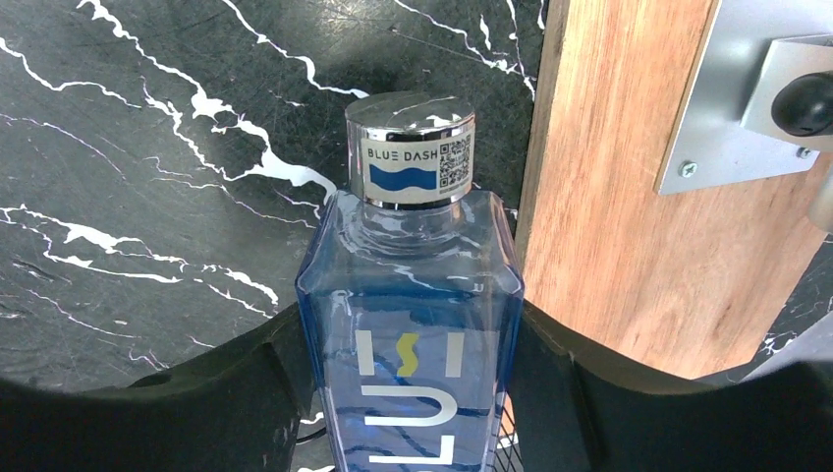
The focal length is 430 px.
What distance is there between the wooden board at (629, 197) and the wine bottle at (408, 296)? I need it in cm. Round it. 15 centimetres
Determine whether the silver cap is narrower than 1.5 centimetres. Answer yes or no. No
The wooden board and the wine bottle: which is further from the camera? The wooden board
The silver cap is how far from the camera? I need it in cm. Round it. 10 centimetres
